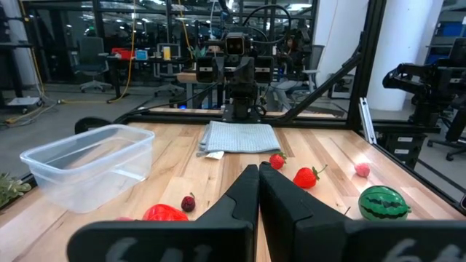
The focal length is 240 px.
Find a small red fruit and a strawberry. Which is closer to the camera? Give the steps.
Small red fruit: pixel (188, 203), depth ~ 37.2 cm
Strawberry: pixel (306, 177), depth ~ 43.2 cm
Comparison: 37.2 < 43.2
Closer to the camera: small red fruit
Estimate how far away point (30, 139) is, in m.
2.656
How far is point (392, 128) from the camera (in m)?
0.787
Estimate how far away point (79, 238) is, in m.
0.036
